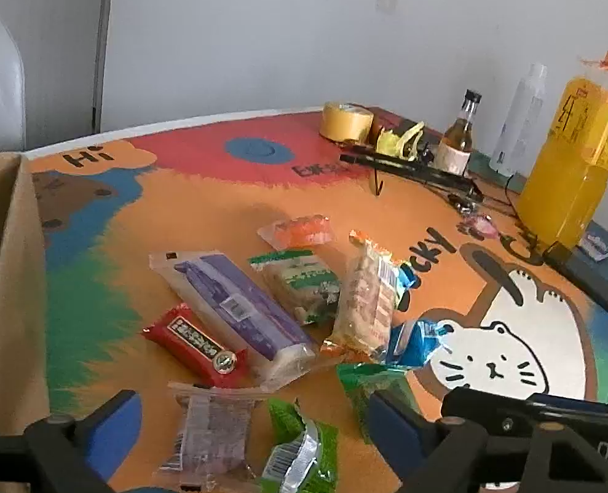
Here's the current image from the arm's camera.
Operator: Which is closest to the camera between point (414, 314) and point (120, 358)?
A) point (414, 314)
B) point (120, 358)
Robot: B
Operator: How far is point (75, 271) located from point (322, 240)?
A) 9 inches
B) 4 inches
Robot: A
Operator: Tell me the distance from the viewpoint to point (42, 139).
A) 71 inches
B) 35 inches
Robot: A
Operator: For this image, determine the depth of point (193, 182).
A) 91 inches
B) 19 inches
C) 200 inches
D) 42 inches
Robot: B
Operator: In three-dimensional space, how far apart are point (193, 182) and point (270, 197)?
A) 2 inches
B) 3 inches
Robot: B
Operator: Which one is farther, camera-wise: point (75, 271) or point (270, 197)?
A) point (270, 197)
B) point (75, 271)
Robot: A
